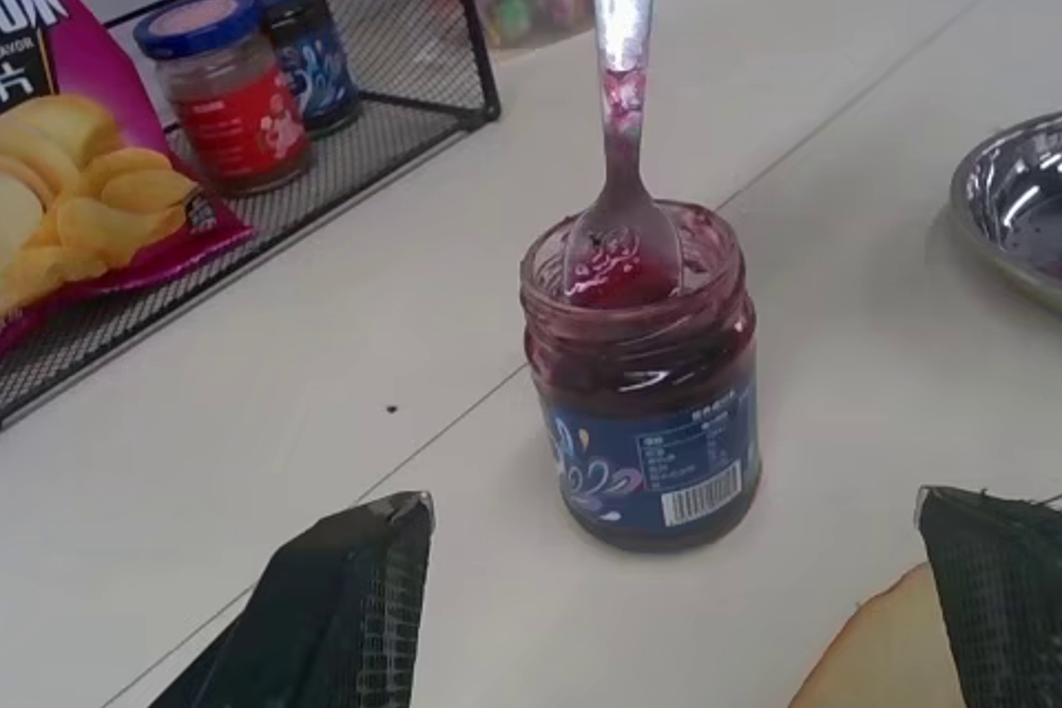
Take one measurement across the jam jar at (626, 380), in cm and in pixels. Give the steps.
Actual size ~ 5.1 cm
Edges: (538, 388), (753, 369)
Size in the image = sqrt((753 - 538)**2 + (388 - 369)**2) = 216 px
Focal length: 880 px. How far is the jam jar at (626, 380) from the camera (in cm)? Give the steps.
Depth = focal length * actual size / size in the image = 880 * 5.1 / 216 = 20.8 cm
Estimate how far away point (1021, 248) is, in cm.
30.4
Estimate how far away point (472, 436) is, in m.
0.284
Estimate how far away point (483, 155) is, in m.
0.436
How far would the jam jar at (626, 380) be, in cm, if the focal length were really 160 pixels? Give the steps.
Depth = focal length * actual size / size in the image = 160 * 5.1 / 216 = 3.8 cm
